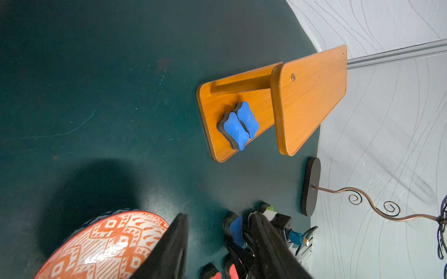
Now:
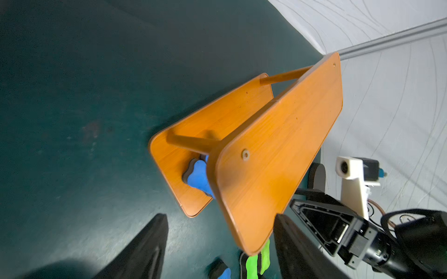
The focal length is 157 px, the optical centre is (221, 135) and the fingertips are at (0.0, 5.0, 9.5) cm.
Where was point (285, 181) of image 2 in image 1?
[309, 116]
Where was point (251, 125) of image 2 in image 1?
[297, 60]
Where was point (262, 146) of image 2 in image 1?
[301, 80]
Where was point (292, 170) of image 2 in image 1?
[313, 114]
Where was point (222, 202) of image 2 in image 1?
[280, 99]
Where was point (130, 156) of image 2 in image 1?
[184, 95]
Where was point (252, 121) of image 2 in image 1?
[297, 59]
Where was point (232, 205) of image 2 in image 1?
[284, 106]
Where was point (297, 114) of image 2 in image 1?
[319, 73]
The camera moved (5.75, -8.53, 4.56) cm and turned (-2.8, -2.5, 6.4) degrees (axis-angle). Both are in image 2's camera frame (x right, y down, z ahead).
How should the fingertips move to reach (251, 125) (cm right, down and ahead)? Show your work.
Same point in image 1: (297, 60)
Lens distortion: small
With the camera's turn undone = (297, 60) rotated by (2.8, 2.5, -6.4) degrees = (298, 40)
Shift in y = 40 − 125 = -85 px
Pixels from centre = 40 − 135 = -95 px
Depth = (focal length × move down − pixels from centre × move ahead) / shift = (157 × (-8.53) − (-95) × 4.56) / (-85) = (-1339.21 − (-433.2)) / (-85) = -906.01 / (-85) = 10.7 cm
Right of the camera = (x − centre x) × depth / focal length = (251 − 221) × 10.7 / 157 = 2.0 cm
Down from the camera = (y − centre y) × depth / focal length = (125 − 135) × 10.7 / 157 = -0.7 cm
From the fingertips = (right, down, depth) − fingertips = (2.0, -0.7, 10.7) − (0.0, 5.0, 9.5) = (2.0, -5.7, 1.2) cm
Between the fingers? no
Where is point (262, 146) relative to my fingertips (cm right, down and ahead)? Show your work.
Same point in image 1: (301, 80)
Lens distortion: small
With the camera's turn undone = (301, 80) rotated by (2.8, 2.5, -6.4) degrees = (304, 60)
Shift in y = 60 − 146 = -86 px
Pixels from centre = 60 − 135 = -75 px
Depth = (focal length × move down − pixels from centre × move ahead) / shift = (157 × (-8.53) − (-75) × 4.56) / (-86) = (-1339.21 − (-342)) / (-86) = -997.21 / (-86) = 11.6 cm
Right of the camera = (x − centre x) × depth / focal length = (262 − 221) × 11.6 / 157 = 3.0 cm
Down from the camera = (y − centre y) × depth / focal length = (146 − 135) × 11.6 / 157 = 0.8 cm
From the fingertips = (right, down, depth) − fingertips = (3.0, 0.8, 11.6) − (0.0, 5.0, 9.5) = (3.0, -4.2, 2.1) cm
Between the fingers? no
